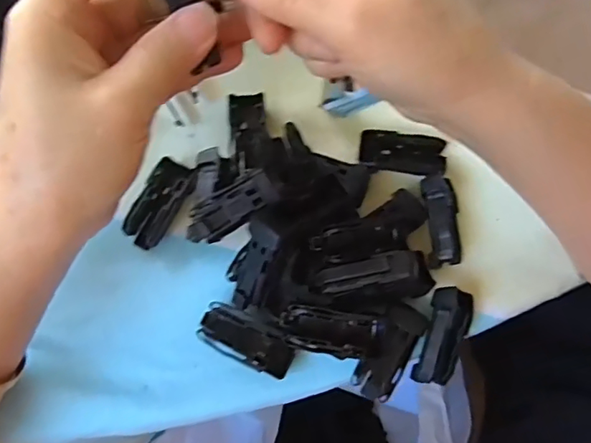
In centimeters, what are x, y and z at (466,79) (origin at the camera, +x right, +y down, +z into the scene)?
(6.1, -5.0, 19.2)

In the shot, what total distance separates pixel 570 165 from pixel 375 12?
0.098 meters

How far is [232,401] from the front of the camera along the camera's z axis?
0.863 ft

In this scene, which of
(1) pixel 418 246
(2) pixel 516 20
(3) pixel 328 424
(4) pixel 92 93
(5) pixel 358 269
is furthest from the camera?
(3) pixel 328 424

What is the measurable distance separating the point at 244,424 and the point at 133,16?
0.396 metres

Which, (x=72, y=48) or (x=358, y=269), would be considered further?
(x=358, y=269)

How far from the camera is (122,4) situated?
20.7 centimetres

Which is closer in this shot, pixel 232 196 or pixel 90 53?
pixel 90 53

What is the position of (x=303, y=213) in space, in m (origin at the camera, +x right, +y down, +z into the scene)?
(0.004, -0.004, 0.252)

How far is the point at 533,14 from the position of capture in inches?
13.06

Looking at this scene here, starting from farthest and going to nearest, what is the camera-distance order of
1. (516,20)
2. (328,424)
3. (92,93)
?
(328,424)
(516,20)
(92,93)

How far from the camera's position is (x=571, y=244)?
0.842 feet

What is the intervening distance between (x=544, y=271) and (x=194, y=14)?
8.35 inches

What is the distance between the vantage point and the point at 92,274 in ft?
0.887

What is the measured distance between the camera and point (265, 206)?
0.255 meters

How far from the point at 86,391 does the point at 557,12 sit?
340 mm

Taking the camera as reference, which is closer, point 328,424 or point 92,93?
point 92,93

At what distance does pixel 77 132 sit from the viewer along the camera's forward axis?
0.176 m

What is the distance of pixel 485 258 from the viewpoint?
0.921 feet

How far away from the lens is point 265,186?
0.831 ft

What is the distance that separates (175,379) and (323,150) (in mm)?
140

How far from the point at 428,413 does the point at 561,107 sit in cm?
23.4

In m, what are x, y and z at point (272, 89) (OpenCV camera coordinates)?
(-0.013, -0.074, 0.305)
